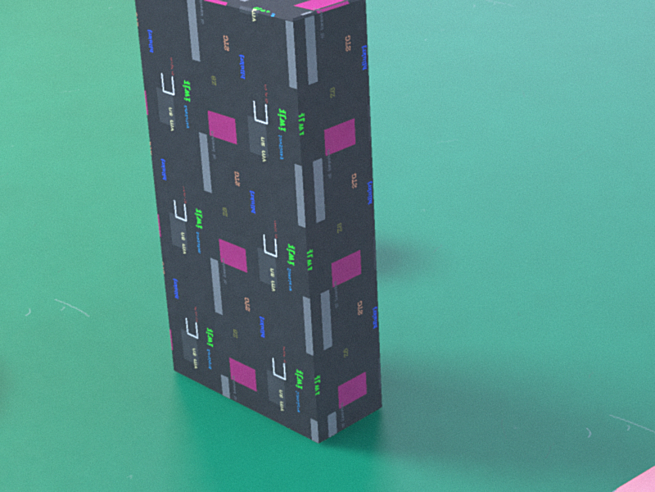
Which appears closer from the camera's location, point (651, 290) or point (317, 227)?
point (317, 227)

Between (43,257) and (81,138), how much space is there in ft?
0.559

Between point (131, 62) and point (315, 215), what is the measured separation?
0.523 meters

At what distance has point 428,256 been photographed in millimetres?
725

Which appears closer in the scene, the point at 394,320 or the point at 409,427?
the point at 409,427

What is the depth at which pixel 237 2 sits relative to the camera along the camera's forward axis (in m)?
0.528

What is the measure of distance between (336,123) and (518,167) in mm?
306

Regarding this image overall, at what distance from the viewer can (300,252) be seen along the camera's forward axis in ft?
1.786

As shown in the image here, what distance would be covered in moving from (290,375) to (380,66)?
45.8 cm

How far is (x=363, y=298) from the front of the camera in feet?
1.873

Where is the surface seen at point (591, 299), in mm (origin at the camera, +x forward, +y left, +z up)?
(675, -119, -24)

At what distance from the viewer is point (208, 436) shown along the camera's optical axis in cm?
58.5

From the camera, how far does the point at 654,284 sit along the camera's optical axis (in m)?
0.686

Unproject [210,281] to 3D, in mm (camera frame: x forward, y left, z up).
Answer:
(591, 46, -14)

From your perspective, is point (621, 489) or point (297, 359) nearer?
point (621, 489)

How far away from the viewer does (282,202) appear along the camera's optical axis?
542 mm

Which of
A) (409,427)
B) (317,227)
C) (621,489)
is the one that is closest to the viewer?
(621,489)

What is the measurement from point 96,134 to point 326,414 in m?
0.384

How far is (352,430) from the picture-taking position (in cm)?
58.4

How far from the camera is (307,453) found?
571 mm

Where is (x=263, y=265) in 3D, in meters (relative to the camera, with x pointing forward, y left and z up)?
(0.563, 0.024, -0.007)

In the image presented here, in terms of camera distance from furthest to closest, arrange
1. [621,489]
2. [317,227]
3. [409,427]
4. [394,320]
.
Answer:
1. [394,320]
2. [409,427]
3. [317,227]
4. [621,489]

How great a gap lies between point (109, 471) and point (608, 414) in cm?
19.4
